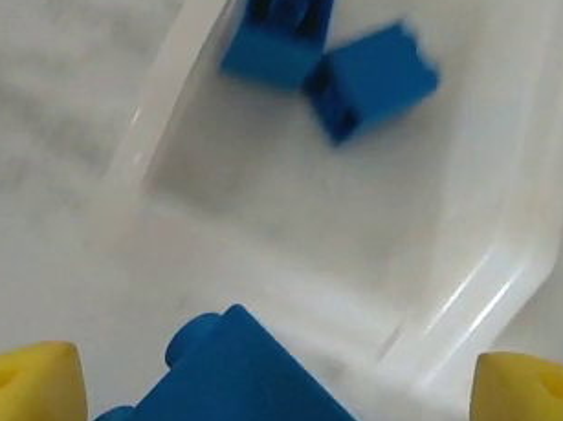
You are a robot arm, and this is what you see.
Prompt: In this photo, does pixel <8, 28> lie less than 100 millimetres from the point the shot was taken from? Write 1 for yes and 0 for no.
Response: 0

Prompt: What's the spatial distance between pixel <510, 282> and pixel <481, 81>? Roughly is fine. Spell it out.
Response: eighty-two millimetres

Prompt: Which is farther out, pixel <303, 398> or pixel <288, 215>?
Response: pixel <288, 215>

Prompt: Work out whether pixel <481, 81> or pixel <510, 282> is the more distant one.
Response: pixel <481, 81>

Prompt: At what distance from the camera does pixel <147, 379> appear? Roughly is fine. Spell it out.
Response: two hundred fifty-one millimetres

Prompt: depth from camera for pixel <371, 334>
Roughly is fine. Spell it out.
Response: two hundred thirty-nine millimetres

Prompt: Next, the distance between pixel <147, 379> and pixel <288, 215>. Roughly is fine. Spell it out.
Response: eighty millimetres

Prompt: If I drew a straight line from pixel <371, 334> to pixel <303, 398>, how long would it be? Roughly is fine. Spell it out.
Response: one hundred fifty-eight millimetres

